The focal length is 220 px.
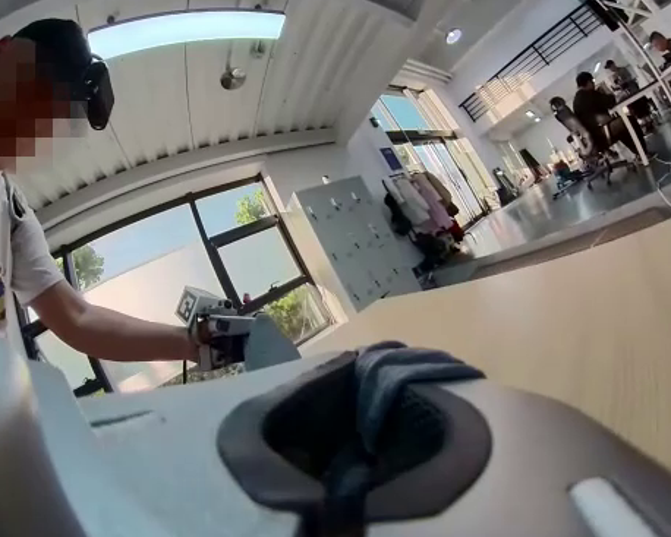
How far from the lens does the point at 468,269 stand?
7.738 ft

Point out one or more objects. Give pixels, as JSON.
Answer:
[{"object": "cloth", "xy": [383, 382]}]

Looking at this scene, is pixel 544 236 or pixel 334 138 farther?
pixel 334 138

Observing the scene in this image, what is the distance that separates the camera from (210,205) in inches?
99.07

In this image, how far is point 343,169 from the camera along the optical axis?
300.3 centimetres

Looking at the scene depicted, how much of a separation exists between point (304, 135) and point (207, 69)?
1.605 metres

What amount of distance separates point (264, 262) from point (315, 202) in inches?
38.65

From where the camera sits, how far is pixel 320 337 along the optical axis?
251.2 cm

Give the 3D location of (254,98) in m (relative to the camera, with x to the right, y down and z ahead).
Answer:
(-0.890, -1.714, 1.860)

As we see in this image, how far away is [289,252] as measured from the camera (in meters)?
2.769

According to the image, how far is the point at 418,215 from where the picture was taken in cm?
287.5

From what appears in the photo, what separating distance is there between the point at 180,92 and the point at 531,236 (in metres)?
3.638

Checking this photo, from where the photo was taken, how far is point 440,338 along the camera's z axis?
0.357 meters

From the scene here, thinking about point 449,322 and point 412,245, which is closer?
point 449,322

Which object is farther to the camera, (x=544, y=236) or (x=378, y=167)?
(x=378, y=167)

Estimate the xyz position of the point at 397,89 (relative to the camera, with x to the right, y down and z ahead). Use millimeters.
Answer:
(1560, -4762, 4639)

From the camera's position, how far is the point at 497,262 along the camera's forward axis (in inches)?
79.50

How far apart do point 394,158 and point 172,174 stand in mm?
3318
